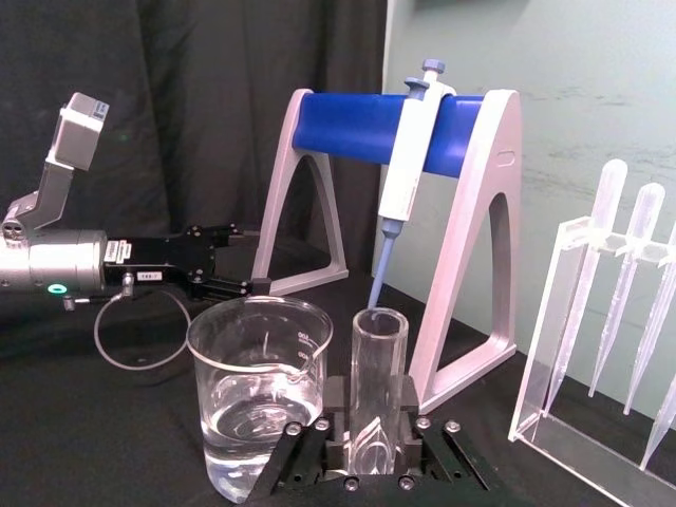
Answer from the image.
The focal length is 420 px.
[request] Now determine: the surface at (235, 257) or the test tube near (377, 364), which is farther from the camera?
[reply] the surface at (235, 257)
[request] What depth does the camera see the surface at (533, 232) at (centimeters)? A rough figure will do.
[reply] roughly 76 centimeters
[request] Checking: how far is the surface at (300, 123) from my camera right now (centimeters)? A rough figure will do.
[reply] roughly 52 centimeters
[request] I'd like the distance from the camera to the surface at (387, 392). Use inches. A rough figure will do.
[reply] roughly 5 inches
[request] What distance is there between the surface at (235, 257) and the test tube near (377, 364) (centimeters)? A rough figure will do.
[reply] roughly 63 centimeters
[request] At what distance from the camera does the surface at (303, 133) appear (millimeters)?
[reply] roughly 514 millimeters
